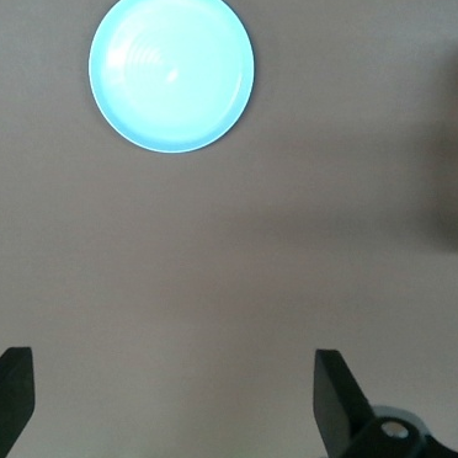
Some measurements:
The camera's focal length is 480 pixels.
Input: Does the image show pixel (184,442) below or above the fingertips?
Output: below
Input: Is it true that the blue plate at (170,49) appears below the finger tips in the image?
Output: no
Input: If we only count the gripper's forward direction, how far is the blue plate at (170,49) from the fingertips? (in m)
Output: ~0.396 m
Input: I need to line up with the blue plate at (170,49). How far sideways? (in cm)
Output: left 2.8 cm
